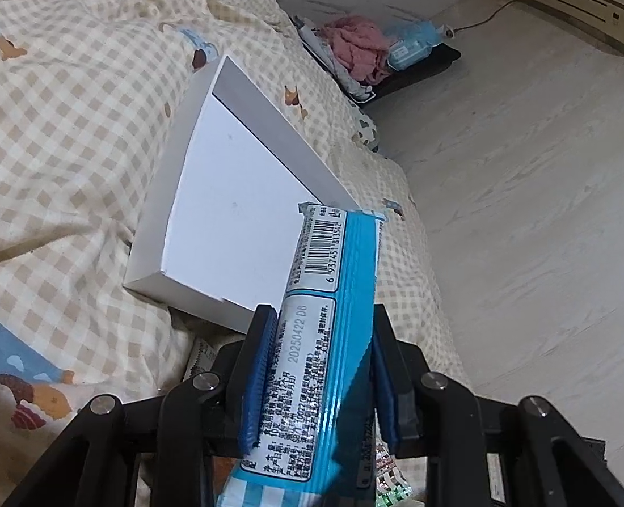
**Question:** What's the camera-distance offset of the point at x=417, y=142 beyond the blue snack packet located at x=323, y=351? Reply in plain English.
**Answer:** About 1118mm.

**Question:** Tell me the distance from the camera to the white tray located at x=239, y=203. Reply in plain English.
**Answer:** It's 280mm away.

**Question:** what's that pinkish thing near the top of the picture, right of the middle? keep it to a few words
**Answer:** a crumpled piece of cloth

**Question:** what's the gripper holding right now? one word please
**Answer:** packet

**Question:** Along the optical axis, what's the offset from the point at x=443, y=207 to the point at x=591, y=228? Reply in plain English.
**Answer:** Roughly -351mm.

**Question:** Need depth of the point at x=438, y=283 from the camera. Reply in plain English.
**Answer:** Roughly 916mm from the viewpoint.

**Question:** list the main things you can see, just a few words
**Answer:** bed with checkered sheet, white box, blue packet, gripper, clothes, floor

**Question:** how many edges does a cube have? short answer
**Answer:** 12 edges

